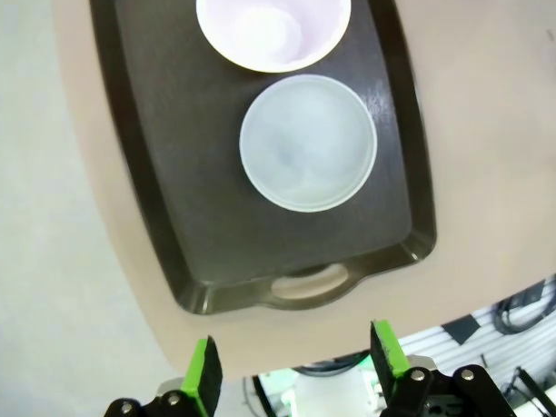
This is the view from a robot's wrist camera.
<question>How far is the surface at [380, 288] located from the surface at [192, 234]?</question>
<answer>24.2 cm</answer>
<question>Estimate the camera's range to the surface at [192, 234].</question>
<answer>33.3 cm</answer>
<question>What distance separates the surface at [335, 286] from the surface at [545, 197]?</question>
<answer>38.4 cm</answer>
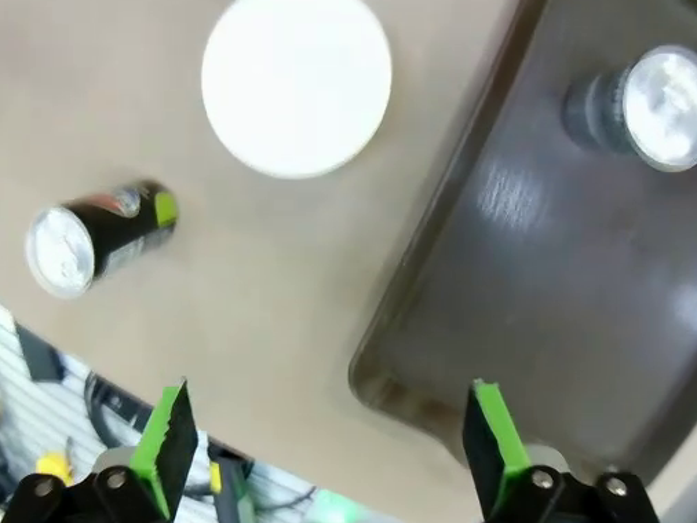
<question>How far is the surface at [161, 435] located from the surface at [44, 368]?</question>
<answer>60.9 cm</answer>
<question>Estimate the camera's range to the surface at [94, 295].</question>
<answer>39.0 cm</answer>
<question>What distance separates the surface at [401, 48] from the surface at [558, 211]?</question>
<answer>15.2 cm</answer>
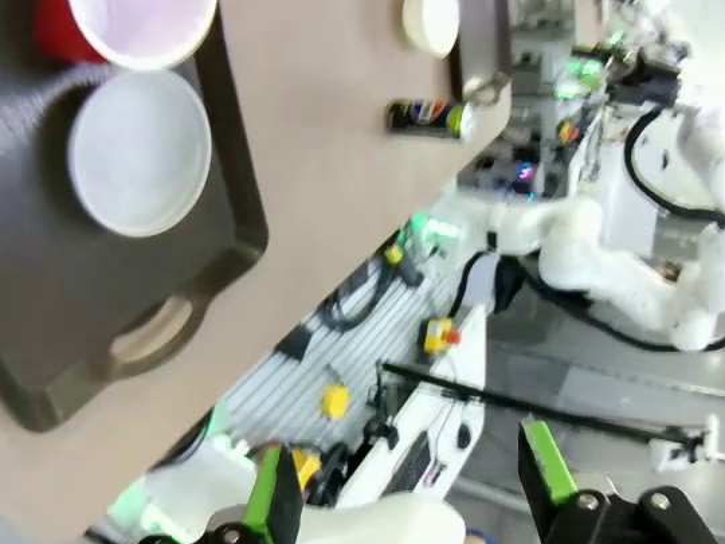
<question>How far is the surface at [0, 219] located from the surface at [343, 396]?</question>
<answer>84.8 cm</answer>
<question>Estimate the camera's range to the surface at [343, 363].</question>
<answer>101.8 cm</answer>
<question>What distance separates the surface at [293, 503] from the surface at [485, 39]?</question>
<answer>92.6 cm</answer>
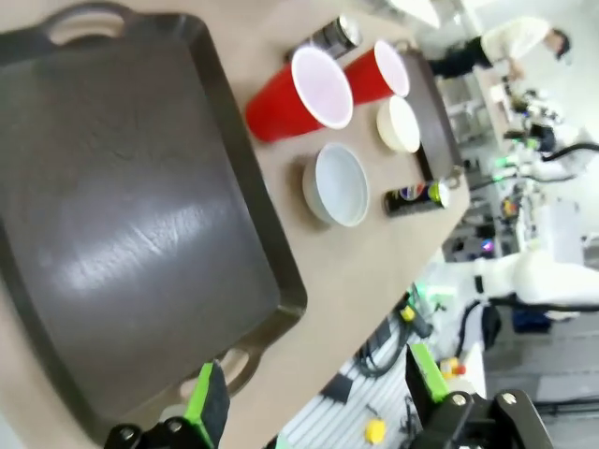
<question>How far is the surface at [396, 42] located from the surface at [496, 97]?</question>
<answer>213.7 cm</answer>
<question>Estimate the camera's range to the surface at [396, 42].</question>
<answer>76.9 cm</answer>
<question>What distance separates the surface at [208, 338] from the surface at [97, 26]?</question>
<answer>36.3 cm</answer>
